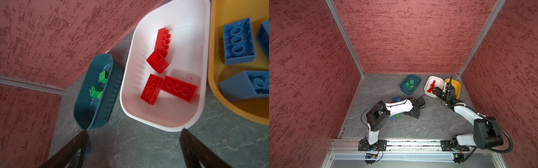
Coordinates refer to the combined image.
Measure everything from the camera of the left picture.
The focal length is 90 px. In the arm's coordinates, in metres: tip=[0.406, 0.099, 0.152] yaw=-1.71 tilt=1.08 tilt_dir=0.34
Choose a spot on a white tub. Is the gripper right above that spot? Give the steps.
White tub: pixel (181, 36)
Spot straight below the gripper: (162, 132)
Gap right in the image ≈ 0.054 m
Gap up in the image ≈ 0.199 m
Image right, in the arm's axes = (cos(yaw), sin(yaw)) = (cos(-1.71), sin(-1.71)) = (-0.139, -0.990)
Image up, in the arm's axes = (-sin(yaw), cos(yaw)) = (0.990, -0.139)
Move = gap right × image right + gap up × image up = 0.054 × (-0.139, -0.990) + 0.199 × (0.990, -0.139) = (0.190, -0.081) m
New position = tip + move = (0.406, 0.099) + (0.190, -0.081) = (0.596, 0.018) m
Length of the move = √(0.190² + (-0.081)²) = 0.207 m
Lined up (within 0.02 m)? 0.207 ≥ 0.02, so no
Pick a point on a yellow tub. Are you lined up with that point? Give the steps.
Yellow tub: pixel (215, 43)
Spot straight below the gripper: (162, 132)
Gap right in the image ≈ 0.096 m
Gap up in the image ≈ 0.113 m
Image right, in the arm's axes = (cos(yaw), sin(yaw)) = (cos(-1.71), sin(-1.71)) = (-0.139, -0.990)
Image up, in the arm's axes = (-sin(yaw), cos(yaw)) = (0.990, -0.139)
Move = gap right × image right + gap up × image up = 0.096 × (-0.139, -0.990) + 0.113 × (0.990, -0.139) = (0.099, -0.111) m
New position = tip + move = (0.406, 0.099) + (0.099, -0.111) = (0.505, -0.012) m
Length of the move = √(0.099² + (-0.111)²) = 0.149 m
Lined up (within 0.02 m)? 0.149 ≥ 0.02, so no
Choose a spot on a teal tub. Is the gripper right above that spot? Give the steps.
Teal tub: pixel (110, 93)
Spot straight below the gripper: (162, 132)
Gap right in the image ≈ -0.167 m
Gap up in the image ≈ 0.100 m
Image right, in the arm's axes = (cos(yaw), sin(yaw)) = (cos(-1.71), sin(-1.71)) = (-0.139, -0.990)
Image up, in the arm's axes = (-sin(yaw), cos(yaw)) = (0.990, -0.139)
Move = gap right × image right + gap up × image up = -0.167 × (-0.139, -0.990) + 0.100 × (0.990, -0.139) = (0.122, 0.151) m
New position = tip + move = (0.406, 0.099) + (0.122, 0.151) = (0.528, 0.250) m
Length of the move = √(0.122² + 0.151²) = 0.194 m
Lined up (within 0.02 m)? 0.194 ≥ 0.02, so no
